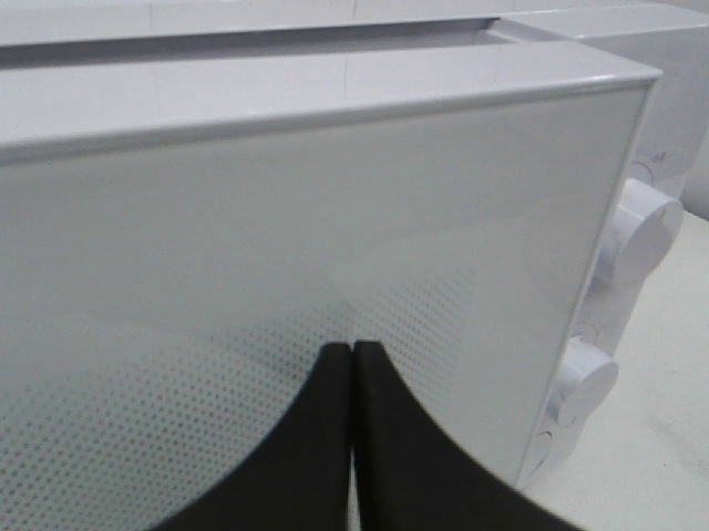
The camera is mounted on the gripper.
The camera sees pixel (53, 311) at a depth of 0.091 metres.
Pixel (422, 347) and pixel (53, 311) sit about 0.088 metres from each other.
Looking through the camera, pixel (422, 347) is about 0.145 metres away.
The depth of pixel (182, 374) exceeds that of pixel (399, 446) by 0.032 metres.
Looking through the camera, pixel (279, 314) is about 0.115 metres away.
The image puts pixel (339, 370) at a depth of 0.102 metres.
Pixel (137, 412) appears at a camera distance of 0.108 metres.
